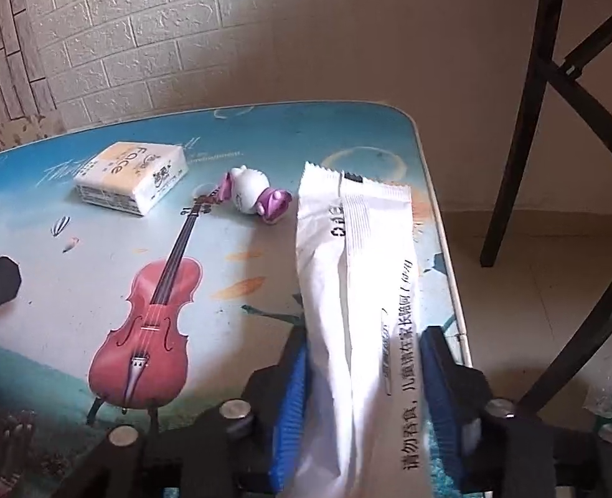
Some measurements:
Q: how about the surface at (188, 201), is it farther than 10 centimetres from the camera
Reply YES or NO.
A: YES
Q: Please tell me the depth of the surface at (285, 316) as seen from the camera. No need to be exact.
A: 15 centimetres
Q: Checking: how far is the surface at (227, 261) from my camera right now? No need to be exact.
A: 17 centimetres
Q: Could you estimate how far the surface at (249, 485) is from the camera? No need to be exact.
A: 7 centimetres
